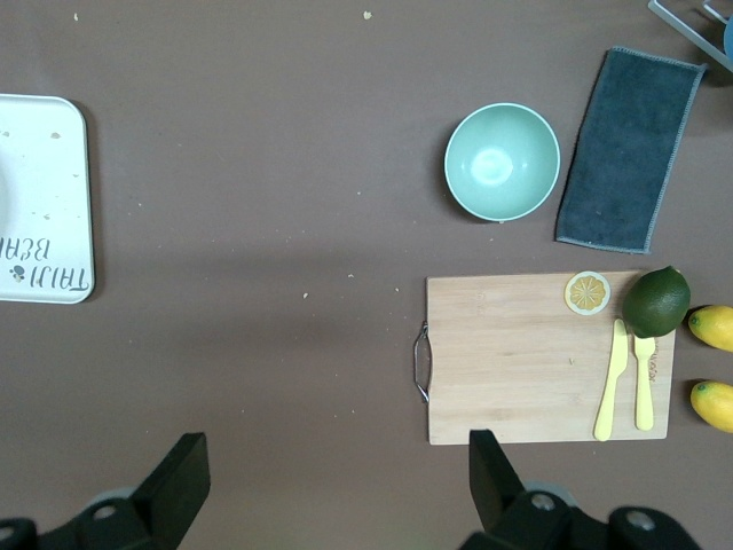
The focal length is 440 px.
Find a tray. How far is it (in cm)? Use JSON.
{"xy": [40, 195], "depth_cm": 57.4}
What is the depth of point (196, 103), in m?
0.552
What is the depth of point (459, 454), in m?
0.624
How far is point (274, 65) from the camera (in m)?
0.542
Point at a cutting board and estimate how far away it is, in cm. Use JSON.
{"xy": [515, 356], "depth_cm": 58.7}
